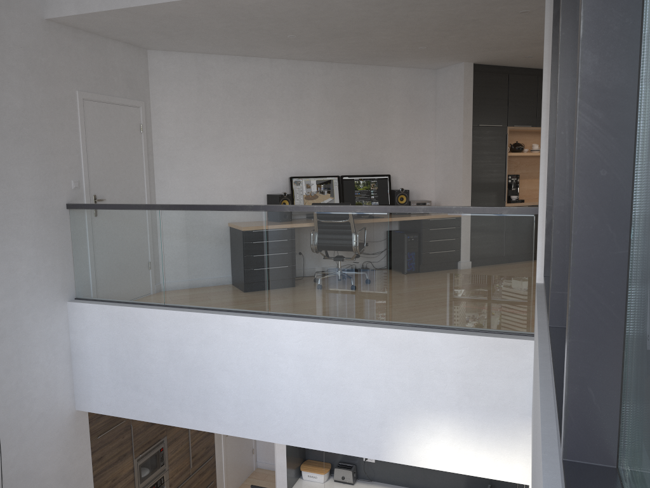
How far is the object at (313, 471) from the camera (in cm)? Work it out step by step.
Endpoints: (300, 467), (330, 472)
Real size: about 38.5 cm
Size in the image = sqrt((330 - 300)^2 + (472 - 467)^2) = 30 px
Focal length: about 560 px
Depth = focal length * real size / size in the image = 560 * 38.5 / 30 = 718.7 cm
